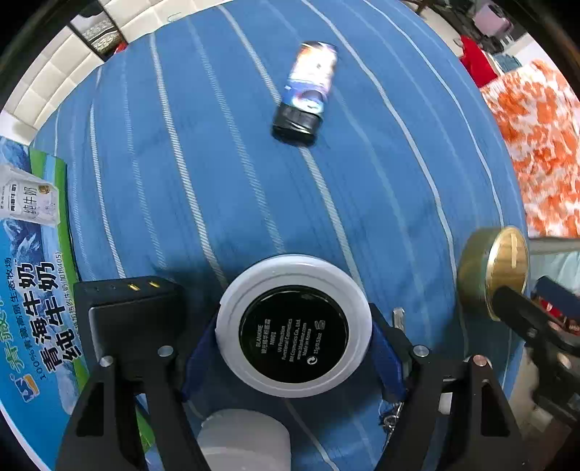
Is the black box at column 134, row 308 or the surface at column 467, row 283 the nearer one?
The black box at column 134, row 308 is nearer the lens.
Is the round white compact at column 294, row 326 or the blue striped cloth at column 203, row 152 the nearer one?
The round white compact is nearer the lens.
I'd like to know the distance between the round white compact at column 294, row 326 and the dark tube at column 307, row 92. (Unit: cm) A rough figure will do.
12 cm
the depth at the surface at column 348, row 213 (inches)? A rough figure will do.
Depth: 4 in.
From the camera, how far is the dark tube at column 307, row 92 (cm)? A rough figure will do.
Estimated at 10 cm.
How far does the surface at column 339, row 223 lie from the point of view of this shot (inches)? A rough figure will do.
It's roughly 4 in from the lens.
